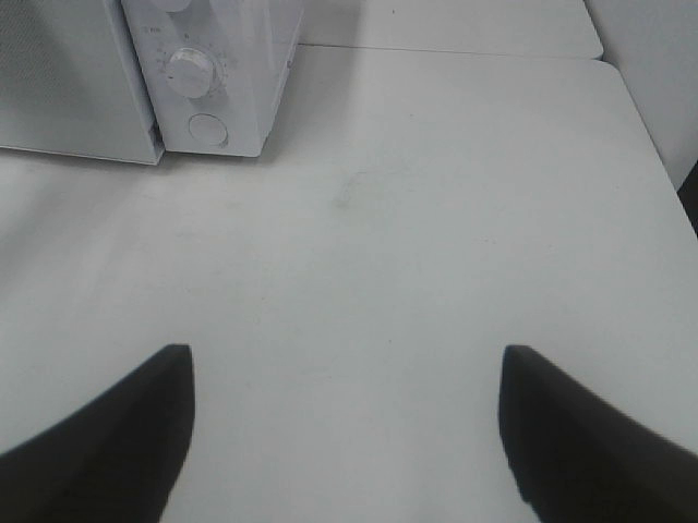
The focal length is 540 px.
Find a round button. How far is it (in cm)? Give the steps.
Pixel: (207, 128)
Opposite edges: (189, 120), (226, 138)
Span in pixels = sqrt((226 - 189)^2 + (138 - 120)^2) = 41 px
Actual span: about 3.6 cm
Depth = focal length * actual span / span in pixels = 540 * 3.6 / 41 = 47.4 cm
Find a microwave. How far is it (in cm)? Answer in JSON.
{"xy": [124, 81], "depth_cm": 47.5}
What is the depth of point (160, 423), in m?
0.098
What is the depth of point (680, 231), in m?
0.481
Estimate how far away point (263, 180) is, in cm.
52.5
